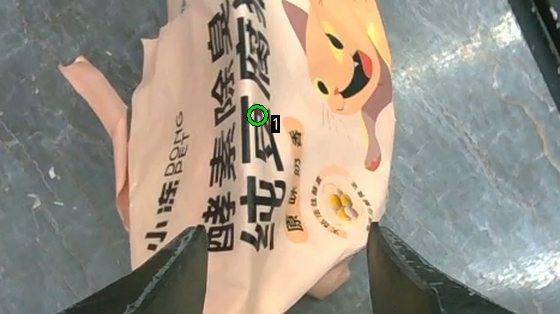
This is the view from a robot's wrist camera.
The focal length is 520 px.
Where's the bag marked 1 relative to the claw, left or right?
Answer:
Left
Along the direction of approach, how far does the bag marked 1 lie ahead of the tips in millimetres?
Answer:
63 mm
